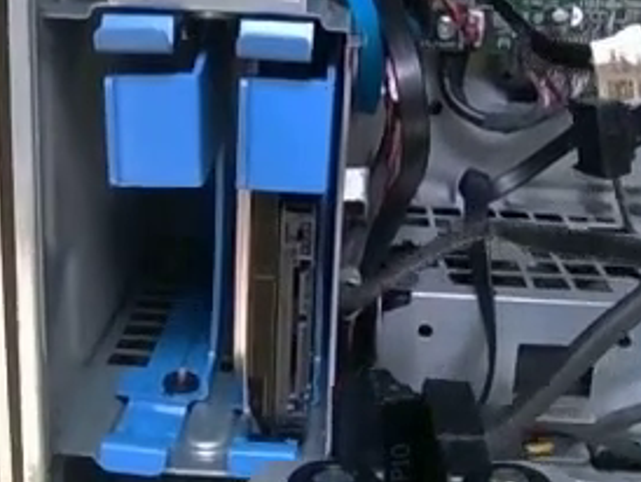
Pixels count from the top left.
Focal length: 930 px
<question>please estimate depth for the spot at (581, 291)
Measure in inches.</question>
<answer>Approximately 11.3in.</answer>
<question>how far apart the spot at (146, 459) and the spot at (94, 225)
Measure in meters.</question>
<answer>The distance is about 0.073m.</answer>
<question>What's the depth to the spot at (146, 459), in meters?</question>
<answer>0.230m.</answer>
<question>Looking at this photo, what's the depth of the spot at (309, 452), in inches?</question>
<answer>Looks like 9.1in.</answer>
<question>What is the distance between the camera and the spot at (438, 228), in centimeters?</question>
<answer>Roughly 33.1cm.</answer>
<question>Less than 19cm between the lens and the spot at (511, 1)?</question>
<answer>No.</answer>
